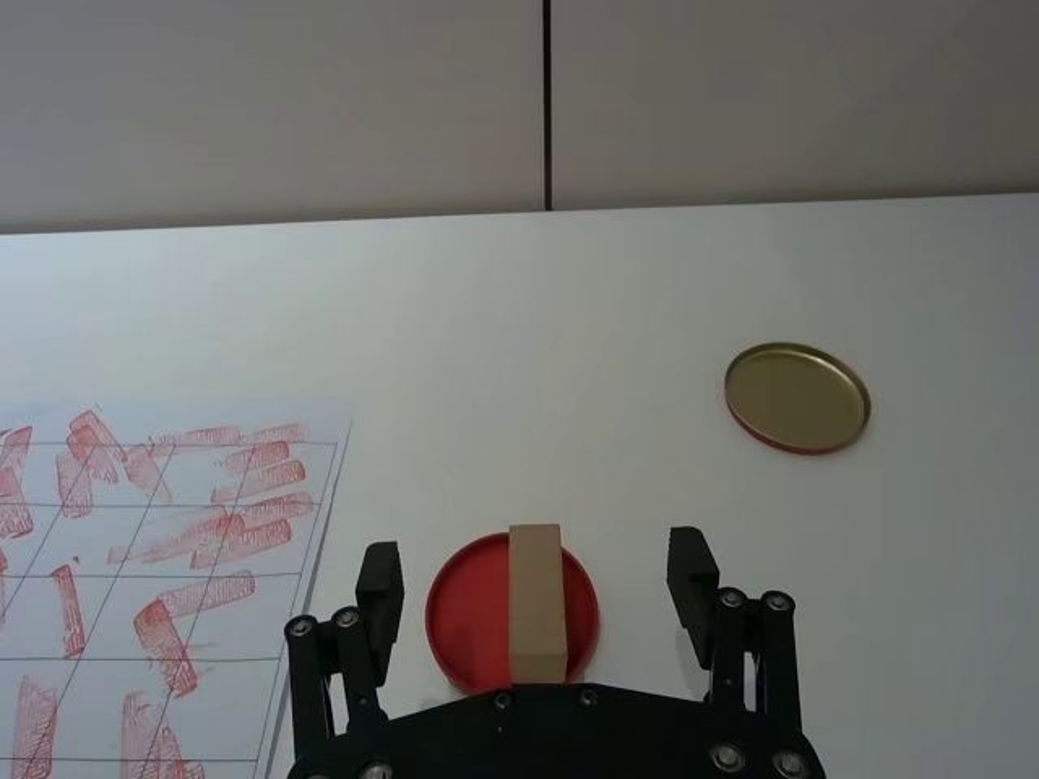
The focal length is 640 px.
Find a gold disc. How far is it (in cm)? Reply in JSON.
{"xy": [796, 398], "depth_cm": 38.0}
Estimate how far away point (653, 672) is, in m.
0.287
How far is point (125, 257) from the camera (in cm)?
46.5
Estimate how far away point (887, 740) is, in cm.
26.2
